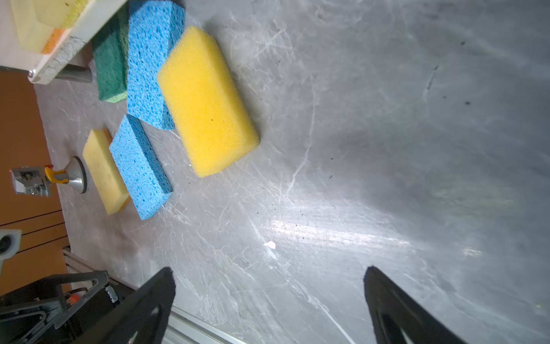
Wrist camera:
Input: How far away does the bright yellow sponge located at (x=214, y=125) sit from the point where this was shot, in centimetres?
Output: 16.7 cm.
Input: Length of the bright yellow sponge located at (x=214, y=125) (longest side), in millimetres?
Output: 113 mm.
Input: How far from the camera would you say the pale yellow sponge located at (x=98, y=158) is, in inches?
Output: 12.0 in.
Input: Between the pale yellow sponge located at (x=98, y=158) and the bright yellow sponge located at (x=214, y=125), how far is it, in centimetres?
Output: 26.2 cm.
